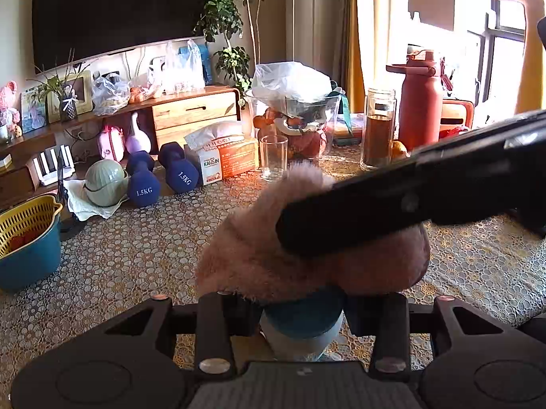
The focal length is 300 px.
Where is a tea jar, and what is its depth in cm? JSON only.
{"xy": [380, 128], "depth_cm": 54.2}
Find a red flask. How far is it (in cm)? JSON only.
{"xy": [419, 100], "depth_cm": 58.3}
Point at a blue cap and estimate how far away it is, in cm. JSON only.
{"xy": [301, 318], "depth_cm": 12.1}
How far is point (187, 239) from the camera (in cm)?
40.3
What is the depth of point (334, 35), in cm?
158.5
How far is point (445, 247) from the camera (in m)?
0.387
